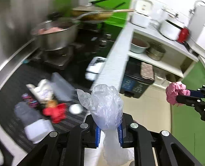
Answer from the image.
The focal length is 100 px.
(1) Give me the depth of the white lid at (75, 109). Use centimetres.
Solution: 29.7 centimeters
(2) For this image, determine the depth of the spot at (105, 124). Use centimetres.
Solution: 8.0 centimeters
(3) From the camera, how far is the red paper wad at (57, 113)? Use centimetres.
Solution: 24.8 centimeters
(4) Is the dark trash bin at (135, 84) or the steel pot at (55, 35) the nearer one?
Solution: the steel pot
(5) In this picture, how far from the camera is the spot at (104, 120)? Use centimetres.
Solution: 8.0 centimeters
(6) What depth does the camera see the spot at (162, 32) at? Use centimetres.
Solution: 90.1 centimeters
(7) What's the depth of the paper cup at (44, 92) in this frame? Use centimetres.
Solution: 30.8 centimeters
